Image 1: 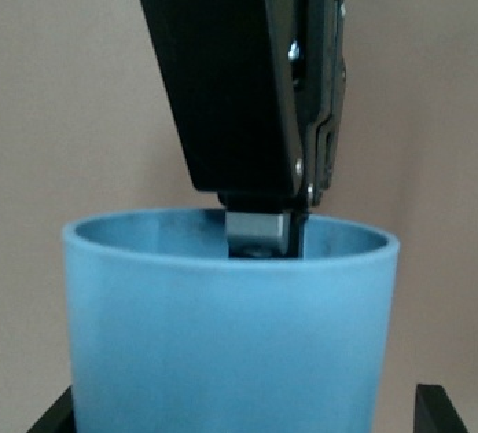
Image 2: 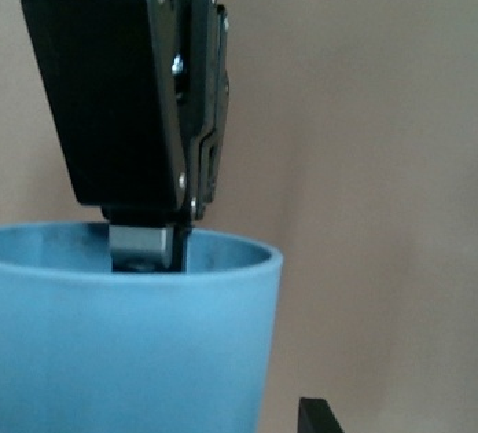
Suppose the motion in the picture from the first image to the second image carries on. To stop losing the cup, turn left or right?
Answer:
Left.
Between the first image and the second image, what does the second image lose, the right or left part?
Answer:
Left.
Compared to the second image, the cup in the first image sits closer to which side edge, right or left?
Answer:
Right.
